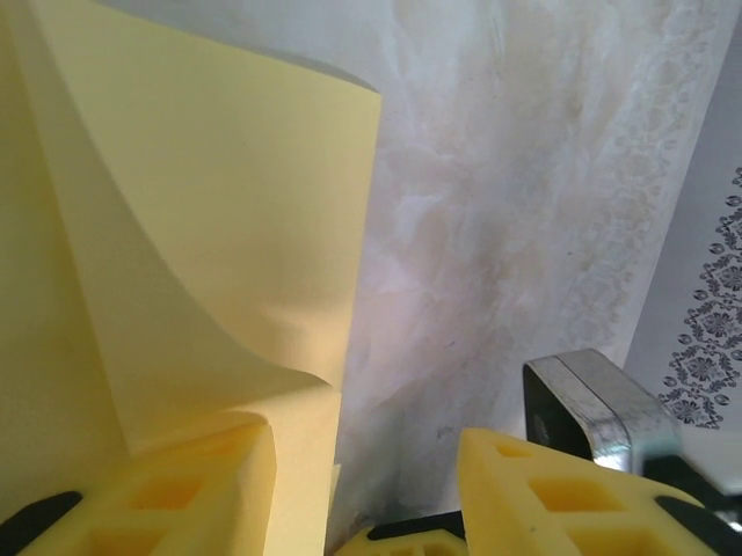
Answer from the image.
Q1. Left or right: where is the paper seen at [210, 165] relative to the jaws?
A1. left

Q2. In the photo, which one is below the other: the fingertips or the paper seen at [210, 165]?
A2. the fingertips

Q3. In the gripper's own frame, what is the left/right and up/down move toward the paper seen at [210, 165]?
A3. left: 0.028m, then up: 0.055m

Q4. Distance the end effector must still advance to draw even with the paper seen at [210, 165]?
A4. approx. 0.011m

